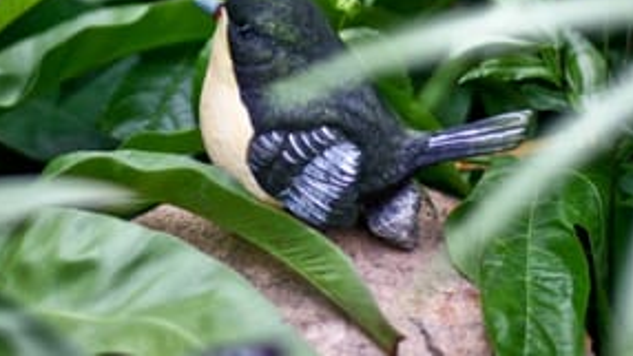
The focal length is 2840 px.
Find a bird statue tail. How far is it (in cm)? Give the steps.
Location: (476, 138)
Endpoints: (419, 155), (530, 120)
Size in pixels = sqrt((530 - 419)**2 + (155 - 120)**2) = 116 px
Actual size ~ 4.9 cm
Distance = focal length * actual size / size in pixels = 2840 * 4.9 / 116 = 120.0 cm
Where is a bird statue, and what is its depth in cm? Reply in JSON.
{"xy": [319, 131], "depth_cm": 119.4}
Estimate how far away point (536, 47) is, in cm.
124.8
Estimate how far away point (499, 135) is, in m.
1.190
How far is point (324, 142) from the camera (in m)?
1.195
